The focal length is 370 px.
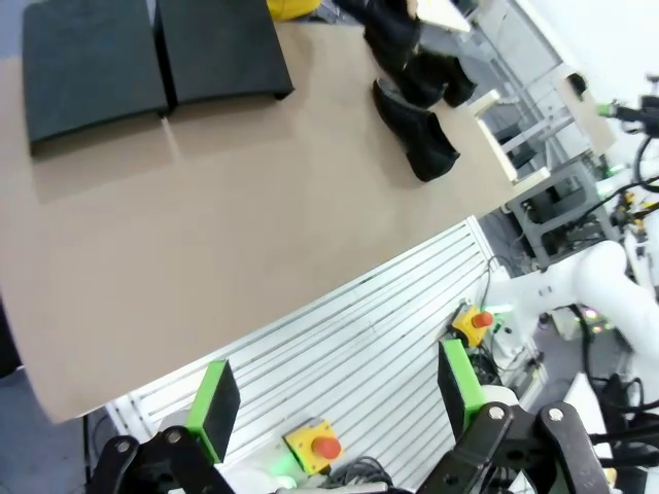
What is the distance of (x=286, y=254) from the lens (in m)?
0.574

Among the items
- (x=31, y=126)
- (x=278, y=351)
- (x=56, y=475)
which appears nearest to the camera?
(x=31, y=126)

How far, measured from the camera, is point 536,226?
95.85 inches

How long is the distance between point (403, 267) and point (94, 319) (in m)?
0.668

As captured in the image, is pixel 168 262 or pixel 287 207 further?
pixel 287 207

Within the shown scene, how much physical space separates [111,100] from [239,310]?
0.351m

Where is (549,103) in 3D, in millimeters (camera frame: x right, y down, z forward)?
(2229, -1532, 3166)

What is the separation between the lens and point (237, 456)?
1.829 feet

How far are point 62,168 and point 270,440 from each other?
1.821 feet

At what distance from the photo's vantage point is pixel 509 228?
257.8 cm

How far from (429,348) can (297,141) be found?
0.547 metres

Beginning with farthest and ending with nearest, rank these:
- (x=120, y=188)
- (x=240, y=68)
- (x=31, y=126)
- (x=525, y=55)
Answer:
(x=525, y=55)
(x=240, y=68)
(x=120, y=188)
(x=31, y=126)

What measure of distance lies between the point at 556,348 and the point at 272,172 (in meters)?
2.696

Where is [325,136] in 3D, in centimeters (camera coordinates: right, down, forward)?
(-1.1, -22.4, 69.5)

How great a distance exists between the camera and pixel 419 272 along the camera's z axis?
89.6 cm

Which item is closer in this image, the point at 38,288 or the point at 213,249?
the point at 38,288

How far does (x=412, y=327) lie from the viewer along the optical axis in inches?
32.71

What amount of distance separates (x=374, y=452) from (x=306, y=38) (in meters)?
0.918

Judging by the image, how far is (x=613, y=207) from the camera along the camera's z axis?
198.8 centimetres

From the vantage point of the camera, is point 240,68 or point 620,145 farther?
point 620,145

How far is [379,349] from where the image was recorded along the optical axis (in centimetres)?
76.8

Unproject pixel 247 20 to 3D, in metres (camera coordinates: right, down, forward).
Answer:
(-0.149, -0.413, 0.563)

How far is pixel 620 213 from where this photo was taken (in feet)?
6.705
